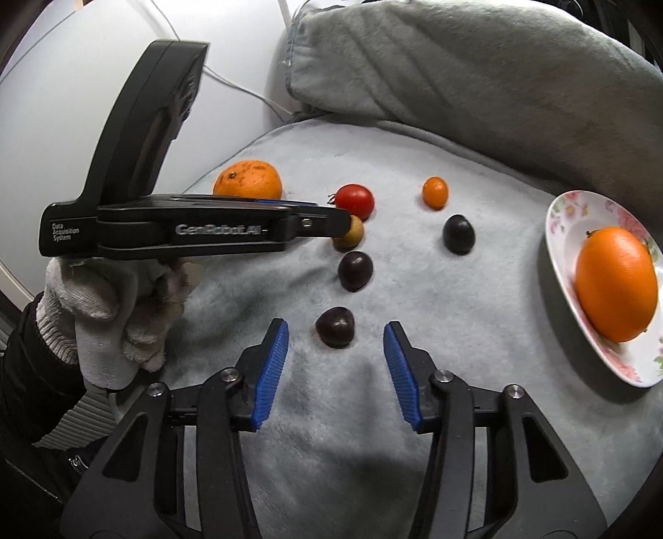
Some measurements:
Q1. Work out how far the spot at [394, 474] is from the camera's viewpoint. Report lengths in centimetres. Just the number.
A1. 9.1

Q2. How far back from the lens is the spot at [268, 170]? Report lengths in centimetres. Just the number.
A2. 22.7

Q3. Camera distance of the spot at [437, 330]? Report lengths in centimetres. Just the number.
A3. 14.1

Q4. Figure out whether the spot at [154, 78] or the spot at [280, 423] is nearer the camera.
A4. spot at [154, 78]

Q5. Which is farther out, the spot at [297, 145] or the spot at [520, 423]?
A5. spot at [297, 145]

